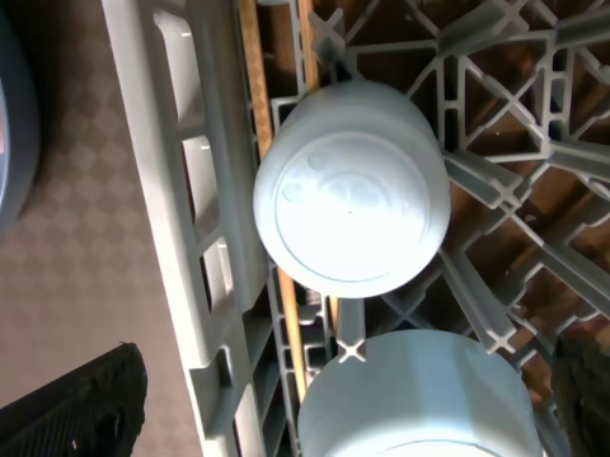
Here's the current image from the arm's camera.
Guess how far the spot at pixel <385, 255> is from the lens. 0.120 m
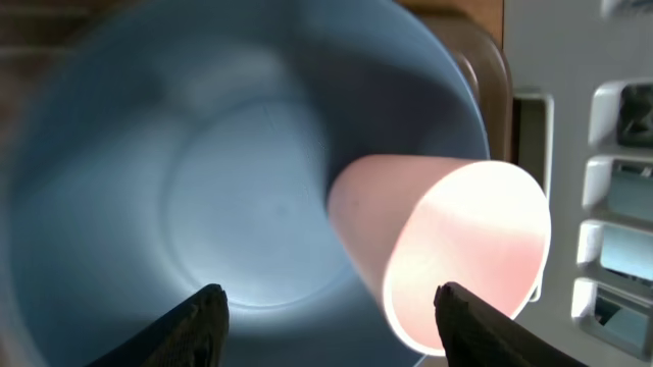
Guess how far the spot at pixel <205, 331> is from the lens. 0.080 m
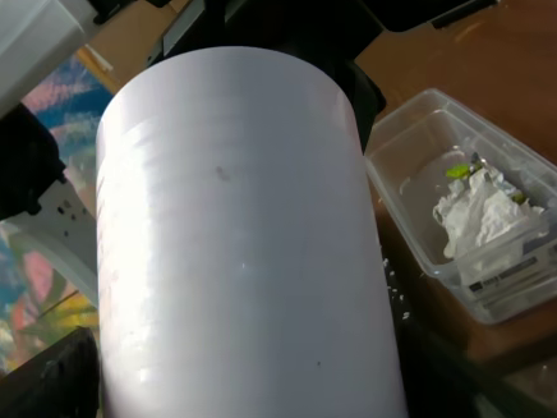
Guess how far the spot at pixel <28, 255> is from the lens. 1.134 m
